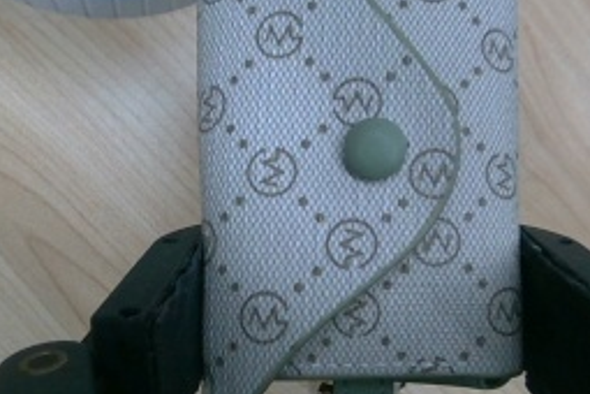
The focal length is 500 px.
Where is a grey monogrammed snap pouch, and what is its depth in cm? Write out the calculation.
Position in the image: (355, 168)
Endpoints: (205, 182), (515, 178)
Apparent span = √((515 - 205)² + (182 - 178)²) = 310 px
Real span ≈ 5.2 cm
Distance = focal length × real span / apparent span = 500 × 5.2 / 310 = 8.4 cm
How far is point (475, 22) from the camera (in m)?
0.08
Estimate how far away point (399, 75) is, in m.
0.08
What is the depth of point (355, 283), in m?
0.08
